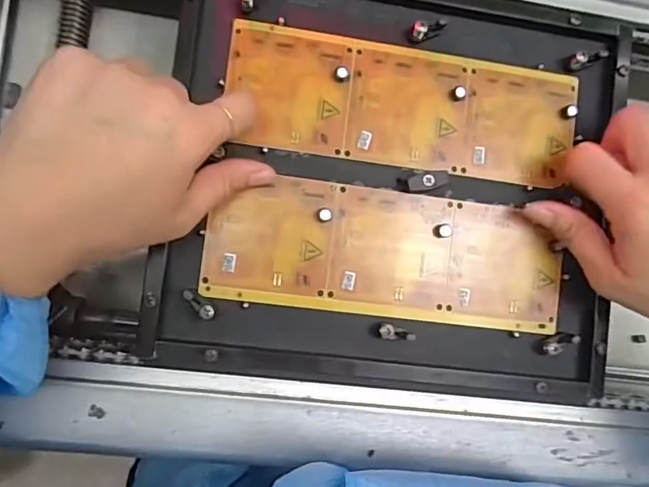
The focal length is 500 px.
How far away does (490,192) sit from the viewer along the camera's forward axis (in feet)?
1.00

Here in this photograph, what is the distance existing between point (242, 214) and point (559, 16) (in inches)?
8.94

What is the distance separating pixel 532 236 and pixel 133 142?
0.749ft

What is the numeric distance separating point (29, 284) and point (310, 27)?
20.3 cm

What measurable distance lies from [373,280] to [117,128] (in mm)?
159

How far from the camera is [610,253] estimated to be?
27.1 centimetres

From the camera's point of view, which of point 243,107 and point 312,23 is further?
point 312,23

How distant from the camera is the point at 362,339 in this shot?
0.948ft

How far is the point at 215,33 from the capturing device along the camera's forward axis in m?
0.29

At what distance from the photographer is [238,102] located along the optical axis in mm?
253

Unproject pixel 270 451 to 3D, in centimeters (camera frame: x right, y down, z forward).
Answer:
(-3.0, 11.4, 27.4)

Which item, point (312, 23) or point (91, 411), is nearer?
point (91, 411)

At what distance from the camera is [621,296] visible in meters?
0.27

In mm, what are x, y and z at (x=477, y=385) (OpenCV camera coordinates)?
(90, 84, 295)

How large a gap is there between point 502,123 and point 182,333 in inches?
8.91

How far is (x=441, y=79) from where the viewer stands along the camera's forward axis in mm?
301

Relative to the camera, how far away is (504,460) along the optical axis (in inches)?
11.44

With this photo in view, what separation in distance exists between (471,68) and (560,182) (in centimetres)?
8.8

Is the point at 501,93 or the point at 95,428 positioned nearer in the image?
the point at 95,428

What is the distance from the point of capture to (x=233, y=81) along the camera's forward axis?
0.28 metres

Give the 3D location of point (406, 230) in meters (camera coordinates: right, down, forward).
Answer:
(0.048, -0.008, 0.296)
